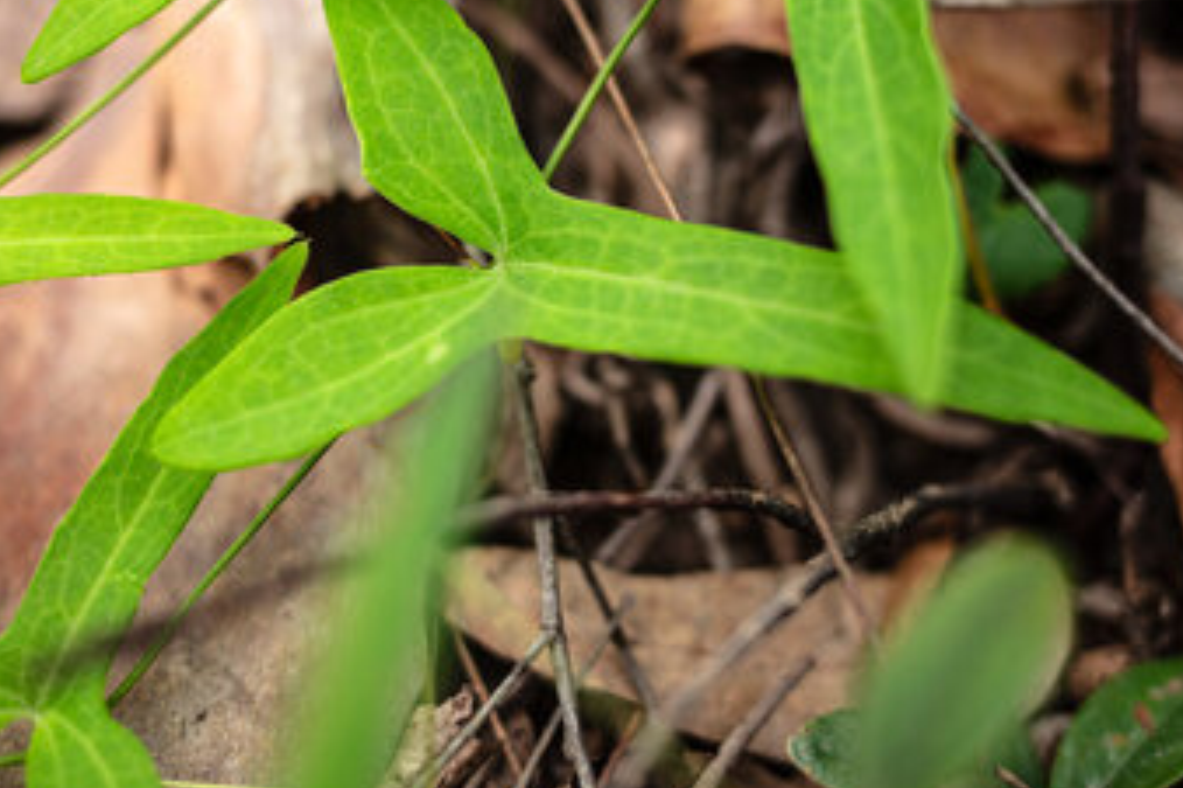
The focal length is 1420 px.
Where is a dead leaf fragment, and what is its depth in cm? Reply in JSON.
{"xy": [684, 632], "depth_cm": 15.5}
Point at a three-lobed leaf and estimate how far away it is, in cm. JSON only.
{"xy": [547, 267], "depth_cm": 12.1}
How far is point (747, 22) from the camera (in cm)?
19.1
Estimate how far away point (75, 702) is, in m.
0.123
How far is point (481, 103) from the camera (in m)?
0.128
